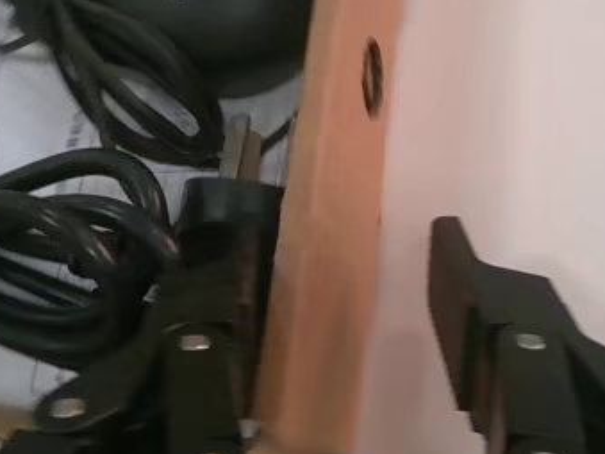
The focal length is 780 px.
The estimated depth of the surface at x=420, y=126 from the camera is 7.7 in.
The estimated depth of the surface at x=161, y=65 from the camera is 7.7 in.
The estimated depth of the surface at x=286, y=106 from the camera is 8.3 in.
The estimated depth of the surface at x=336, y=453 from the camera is 6.6 in.
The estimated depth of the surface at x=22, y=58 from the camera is 9.7 in.
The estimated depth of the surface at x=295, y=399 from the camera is 5.5 in.
